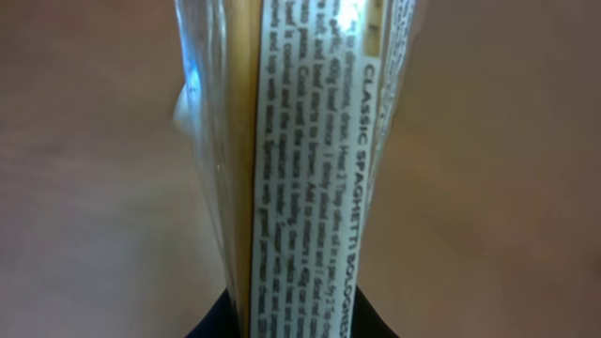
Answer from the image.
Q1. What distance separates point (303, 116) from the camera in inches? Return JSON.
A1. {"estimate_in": 2.3}

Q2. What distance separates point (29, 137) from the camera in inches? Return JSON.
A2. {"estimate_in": 11.3}

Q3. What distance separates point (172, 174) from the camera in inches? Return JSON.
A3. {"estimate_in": 13.1}

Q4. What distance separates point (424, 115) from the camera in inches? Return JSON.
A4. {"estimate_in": 15.7}

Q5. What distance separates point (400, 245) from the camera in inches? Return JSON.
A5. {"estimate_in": 17.2}

